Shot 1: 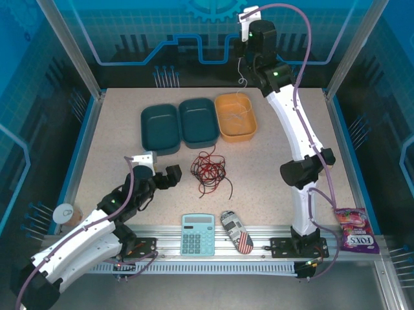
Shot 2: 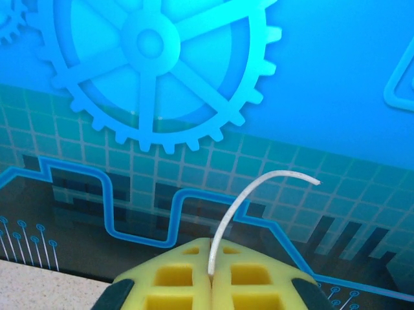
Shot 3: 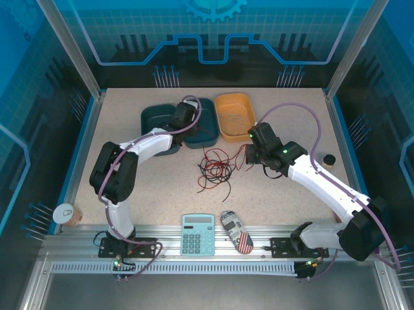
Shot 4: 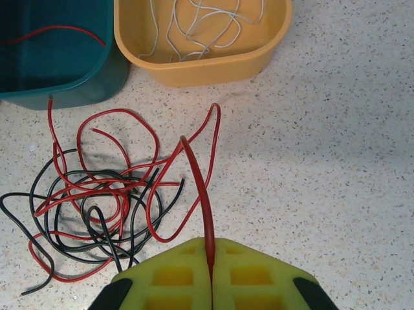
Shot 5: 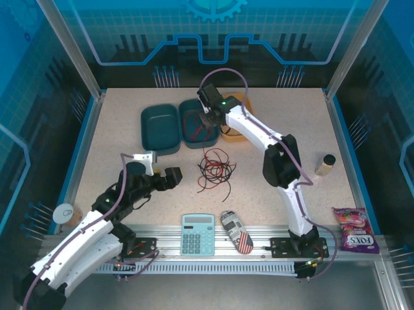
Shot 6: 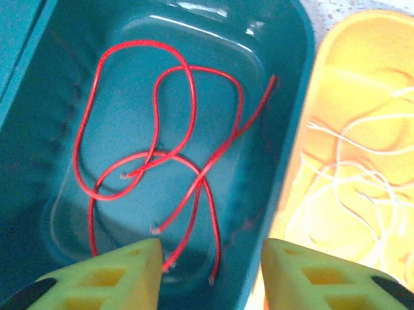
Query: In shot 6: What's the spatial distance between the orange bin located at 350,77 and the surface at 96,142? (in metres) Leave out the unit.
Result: 0.223
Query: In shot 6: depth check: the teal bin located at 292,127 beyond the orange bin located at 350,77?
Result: no
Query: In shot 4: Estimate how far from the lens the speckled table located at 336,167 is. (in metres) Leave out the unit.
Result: 0.253
